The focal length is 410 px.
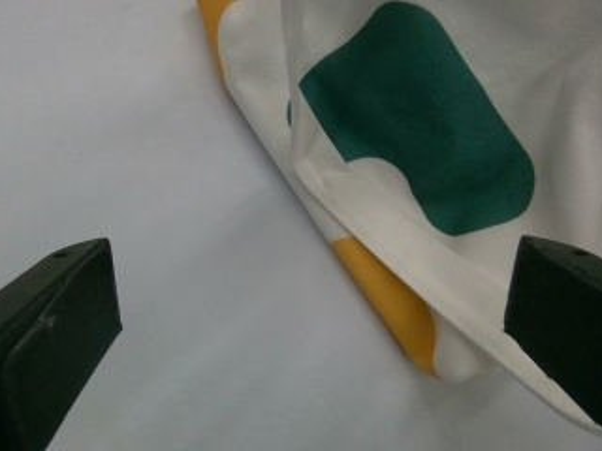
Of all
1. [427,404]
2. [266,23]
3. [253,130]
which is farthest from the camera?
[253,130]

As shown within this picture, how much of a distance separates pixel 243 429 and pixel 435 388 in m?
0.09

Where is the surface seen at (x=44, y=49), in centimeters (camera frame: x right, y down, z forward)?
(-16.0, -11.0, 24.1)

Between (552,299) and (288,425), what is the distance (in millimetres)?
130

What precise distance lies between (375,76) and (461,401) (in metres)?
0.15

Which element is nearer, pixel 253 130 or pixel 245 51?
pixel 245 51

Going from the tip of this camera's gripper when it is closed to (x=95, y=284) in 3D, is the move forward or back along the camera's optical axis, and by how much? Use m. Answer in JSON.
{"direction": "back", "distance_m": 0.034}

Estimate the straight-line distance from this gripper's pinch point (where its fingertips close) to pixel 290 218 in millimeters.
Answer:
107

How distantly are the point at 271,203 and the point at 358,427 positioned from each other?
0.382 feet

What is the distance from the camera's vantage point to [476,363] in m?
0.16

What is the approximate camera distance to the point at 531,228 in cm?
16.9

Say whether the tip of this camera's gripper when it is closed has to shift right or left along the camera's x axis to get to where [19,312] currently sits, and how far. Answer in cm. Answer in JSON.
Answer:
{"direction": "left", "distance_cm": 4.4}

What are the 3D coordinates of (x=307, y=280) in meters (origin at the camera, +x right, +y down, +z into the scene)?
(0.003, 0.028, 0.207)

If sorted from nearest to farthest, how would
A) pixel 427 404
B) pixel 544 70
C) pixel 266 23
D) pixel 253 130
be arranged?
pixel 544 70 → pixel 427 404 → pixel 266 23 → pixel 253 130

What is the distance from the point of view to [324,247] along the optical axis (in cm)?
21.7

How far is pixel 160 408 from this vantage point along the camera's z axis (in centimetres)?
16.9

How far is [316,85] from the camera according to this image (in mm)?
204

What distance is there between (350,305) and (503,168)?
3.63 inches

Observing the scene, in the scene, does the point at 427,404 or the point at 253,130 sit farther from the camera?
the point at 253,130

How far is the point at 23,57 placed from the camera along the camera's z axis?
0.24 m

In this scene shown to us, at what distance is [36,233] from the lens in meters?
0.19

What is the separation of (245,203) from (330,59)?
0.275 feet

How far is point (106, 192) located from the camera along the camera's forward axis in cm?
20.6

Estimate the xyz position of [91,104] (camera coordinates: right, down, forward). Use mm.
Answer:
(-122, -71, 229)

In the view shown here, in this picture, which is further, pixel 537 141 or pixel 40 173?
pixel 40 173

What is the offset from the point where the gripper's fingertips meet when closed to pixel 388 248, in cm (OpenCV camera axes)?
(3.8, 0.3, 7.5)

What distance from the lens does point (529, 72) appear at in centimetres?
16.1
